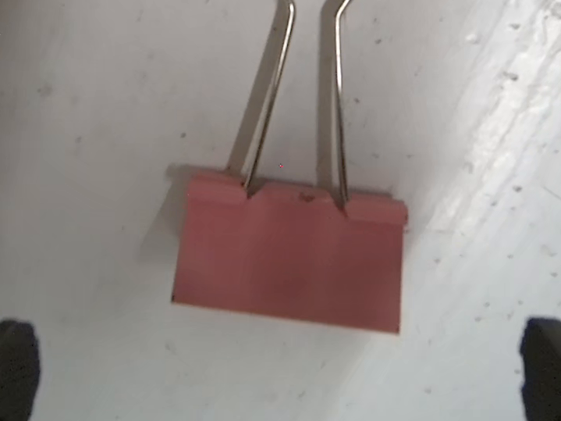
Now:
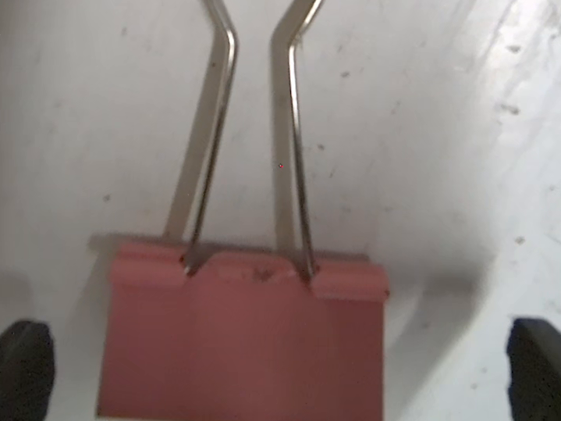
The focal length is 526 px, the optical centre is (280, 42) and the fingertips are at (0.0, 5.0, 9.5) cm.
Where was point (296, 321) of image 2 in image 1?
[332, 237]
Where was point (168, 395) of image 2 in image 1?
[228, 289]
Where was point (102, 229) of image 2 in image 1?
[177, 161]
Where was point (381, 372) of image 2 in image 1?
[400, 282]
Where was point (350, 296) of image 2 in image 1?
[377, 219]
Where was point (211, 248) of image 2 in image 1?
[265, 180]
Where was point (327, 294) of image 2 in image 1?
[358, 216]
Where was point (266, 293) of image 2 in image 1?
[309, 213]
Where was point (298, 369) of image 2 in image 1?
[331, 275]
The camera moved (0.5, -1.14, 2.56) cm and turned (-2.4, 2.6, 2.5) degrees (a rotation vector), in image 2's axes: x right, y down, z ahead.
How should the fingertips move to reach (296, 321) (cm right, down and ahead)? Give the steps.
In image 1: (332, 237)
Lens distortion: small
With the camera's turn undone = (332, 237) rotated by (2.4, -2.6, -2.5) degrees = (315, 210)
Shift in y = 210 − 321 = -111 px
Pixels from centre = 210 − 42 = 168 px
Depth = (focal length × move down − pixels from centre × move ahead) / shift = (526 × (-1.14) − 168 × 2.56) / (-111) = (-599.64 − 430.08) / (-111) = -1029.72 / (-111) = 9.3 cm
Right of the camera ≈ 0.3 cm
Down from the camera ≈ 4.6 cm
Offset = (right, down, depth) − fingertips = (0.3, 4.6, 9.3) − (0.0, 5.0, 9.5) = (0.3, -0.4, -0.2) cm
Between the fingers? yes
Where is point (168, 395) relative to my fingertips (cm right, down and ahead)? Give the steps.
In image 1: (228, 289)
Lens distortion: small
With the camera's turn undone = (228, 289) rotated by (2.4, -2.6, -2.5) degrees = (215, 266)
Shift in y = 266 − 395 = -129 px
Pixels from centre = 266 − 42 = 224 px
Depth = (focal length × move down − pixels from centre × move ahead) / shift = (526 × (-1.14) − 224 × 2.56) / (-129) = (-599.64 − 573.44) / (-129) = -1173.08 / (-129) = 9.1 cm
Right of the camera ≈ -1.9 cm
Down from the camera ≈ 5.7 cm
Offset = (right, down, depth) − fingertips = (-1.9, 5.7, 9.1) − (0.0, 5.0, 9.5) = (-1.9, 0.7, -0.4) cm
Between the fingers? yes
